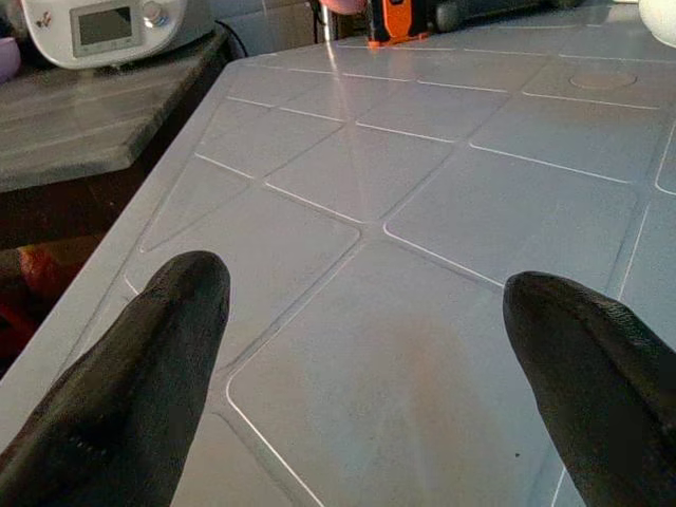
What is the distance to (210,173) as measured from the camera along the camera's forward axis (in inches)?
12.21

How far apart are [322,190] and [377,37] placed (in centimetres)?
36.5

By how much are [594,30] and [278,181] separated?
40.1 cm

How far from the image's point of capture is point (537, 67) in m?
0.379

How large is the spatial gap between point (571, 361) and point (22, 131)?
608mm

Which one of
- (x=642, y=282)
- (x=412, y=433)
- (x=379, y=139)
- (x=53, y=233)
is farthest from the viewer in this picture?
(x=53, y=233)

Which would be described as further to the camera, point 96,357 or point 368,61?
point 368,61

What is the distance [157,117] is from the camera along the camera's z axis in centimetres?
45.7

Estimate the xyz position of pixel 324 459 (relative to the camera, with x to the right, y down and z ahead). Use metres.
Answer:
(-0.004, 0.062, 0.128)

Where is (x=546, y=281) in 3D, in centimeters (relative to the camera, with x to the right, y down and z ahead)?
(4.3, 0.6, 8.8)

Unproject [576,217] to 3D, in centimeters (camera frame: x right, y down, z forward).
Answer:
(11.2, -1.7, 19.9)

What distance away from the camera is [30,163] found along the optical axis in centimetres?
40.4

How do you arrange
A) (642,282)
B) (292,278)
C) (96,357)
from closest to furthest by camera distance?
(96,357) < (642,282) < (292,278)

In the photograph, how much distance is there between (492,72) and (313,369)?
0.347 meters

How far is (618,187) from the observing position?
213 millimetres

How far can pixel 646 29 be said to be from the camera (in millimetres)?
419

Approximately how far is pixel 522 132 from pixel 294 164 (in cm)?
15.4

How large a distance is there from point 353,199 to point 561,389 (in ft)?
0.587

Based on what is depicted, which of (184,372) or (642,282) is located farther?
(642,282)

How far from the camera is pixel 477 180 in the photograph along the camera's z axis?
0.239m

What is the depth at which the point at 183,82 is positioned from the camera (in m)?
0.552

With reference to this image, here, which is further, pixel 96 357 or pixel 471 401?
pixel 471 401

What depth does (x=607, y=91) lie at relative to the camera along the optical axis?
1.015 feet
